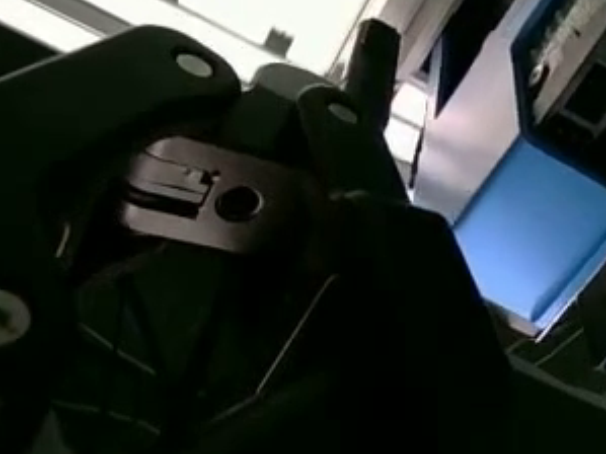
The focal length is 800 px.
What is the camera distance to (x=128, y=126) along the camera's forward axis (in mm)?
94

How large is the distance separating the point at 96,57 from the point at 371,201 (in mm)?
38

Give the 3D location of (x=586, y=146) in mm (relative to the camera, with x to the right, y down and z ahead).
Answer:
(41, -11, 110)

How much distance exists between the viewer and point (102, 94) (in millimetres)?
97

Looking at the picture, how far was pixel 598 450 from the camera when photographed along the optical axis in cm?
8.0

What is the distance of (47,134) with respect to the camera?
8.8 cm

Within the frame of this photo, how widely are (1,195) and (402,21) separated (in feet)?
0.646

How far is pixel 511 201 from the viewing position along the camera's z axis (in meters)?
0.113

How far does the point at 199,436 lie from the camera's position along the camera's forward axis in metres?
0.072

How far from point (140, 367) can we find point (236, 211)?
140.3 centimetres

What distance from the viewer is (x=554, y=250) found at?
0.116m

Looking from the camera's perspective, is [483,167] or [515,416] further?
[483,167]

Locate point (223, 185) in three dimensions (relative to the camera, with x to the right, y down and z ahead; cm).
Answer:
(-1.0, -0.5, 10.6)

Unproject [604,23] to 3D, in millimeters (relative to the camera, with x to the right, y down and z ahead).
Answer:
(40, -27, 102)

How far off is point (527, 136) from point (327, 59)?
0.571 feet

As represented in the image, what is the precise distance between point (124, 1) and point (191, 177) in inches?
7.49

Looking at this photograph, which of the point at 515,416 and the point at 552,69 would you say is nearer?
the point at 515,416

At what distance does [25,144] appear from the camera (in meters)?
0.085

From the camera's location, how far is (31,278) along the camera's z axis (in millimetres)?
72

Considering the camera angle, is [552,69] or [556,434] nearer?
[556,434]
